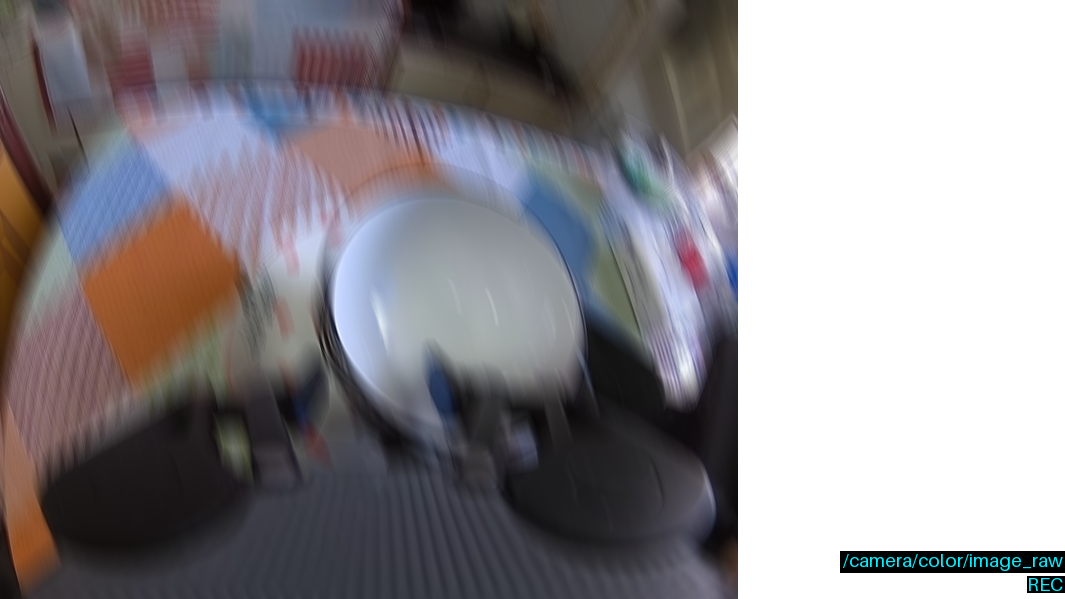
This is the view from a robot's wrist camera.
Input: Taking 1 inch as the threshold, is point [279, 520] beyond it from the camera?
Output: Yes.
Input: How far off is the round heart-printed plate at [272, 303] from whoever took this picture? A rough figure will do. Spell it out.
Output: Eight inches.
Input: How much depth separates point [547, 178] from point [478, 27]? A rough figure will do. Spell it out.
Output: Twenty-three inches.
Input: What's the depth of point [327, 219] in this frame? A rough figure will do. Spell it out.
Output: Nine inches.
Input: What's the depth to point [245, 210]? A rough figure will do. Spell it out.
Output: Eleven inches.
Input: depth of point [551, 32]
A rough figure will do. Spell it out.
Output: Thirty-seven inches.
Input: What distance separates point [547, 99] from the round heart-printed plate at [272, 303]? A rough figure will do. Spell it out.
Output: Fifty-four inches.
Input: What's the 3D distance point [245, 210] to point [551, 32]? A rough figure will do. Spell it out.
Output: Fifty-five inches.
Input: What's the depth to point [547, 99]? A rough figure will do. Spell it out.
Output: Forty-two inches.
